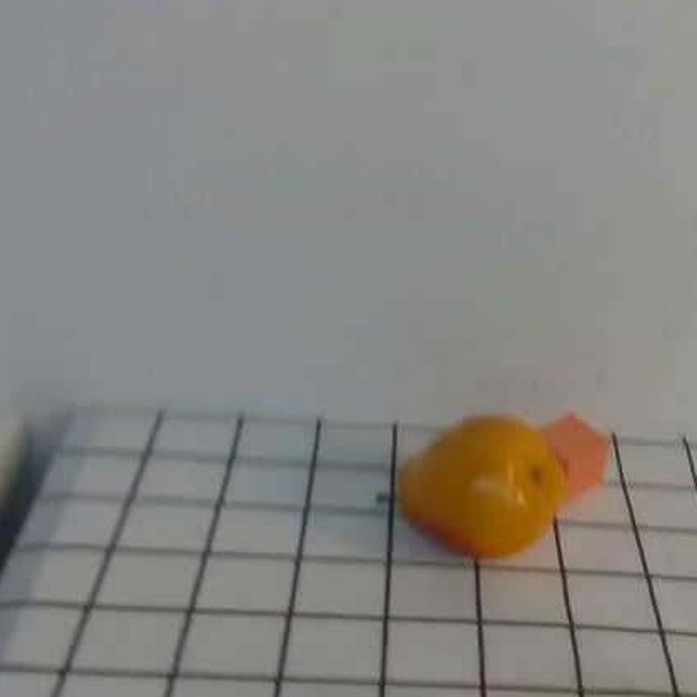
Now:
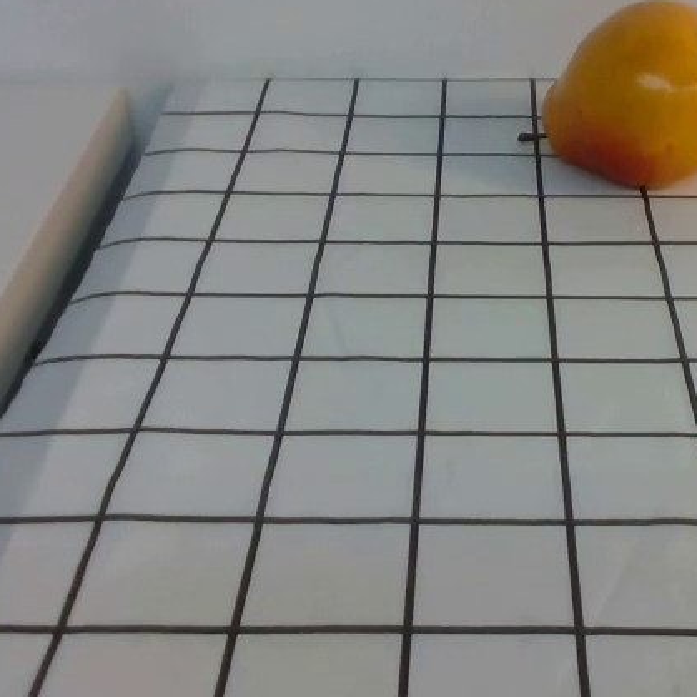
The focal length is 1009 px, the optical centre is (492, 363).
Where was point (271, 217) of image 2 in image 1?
[148, 578]
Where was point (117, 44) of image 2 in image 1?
[25, 377]
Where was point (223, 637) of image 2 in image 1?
out of view
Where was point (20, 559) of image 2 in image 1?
out of view
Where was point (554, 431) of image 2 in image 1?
out of view
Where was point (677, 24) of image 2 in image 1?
[507, 441]
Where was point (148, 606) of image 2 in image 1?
out of view
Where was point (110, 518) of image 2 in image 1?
out of view
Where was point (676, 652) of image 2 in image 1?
out of view
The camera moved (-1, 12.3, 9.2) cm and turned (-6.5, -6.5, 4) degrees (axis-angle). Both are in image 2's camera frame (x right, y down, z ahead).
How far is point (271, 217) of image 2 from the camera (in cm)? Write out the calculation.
In image 1: (148, 578)
Lens distortion: small
Without the rotation = (148, 578) rotated by (6.5, 6.5, -4) degrees = (288, 474)
Parallax in y = 474 - 217 = 257 px
Pixels from centre = 474 - 363 = 111 px
Depth = (focal length * move down - pixels from centre * move ahead) / parallax = (1009 * 12.3 - 111 * 9.2) / 257 = (12410.7 - 1021.2) / 257 = 11389.5 / 257 = 44.3 cm
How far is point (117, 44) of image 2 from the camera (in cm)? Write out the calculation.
In image 1: (25, 377)
Lens distortion: small
Without the rotation = (25, 377) rotated by (6.5, 6.5, -4) degrees = (155, 292)
Parallax in y = 292 - 44 = 248 px
Pixels from centre = 292 - 363 = -71 px
Depth = (focal length * move down - pixels from centre * move ahead) / parallax = (1009 * 12.3 - (-71) * 9.2) / 248 = (12410.7 - (-653.2)) / 248 = 13063.9 / 248 = 52.7 cm
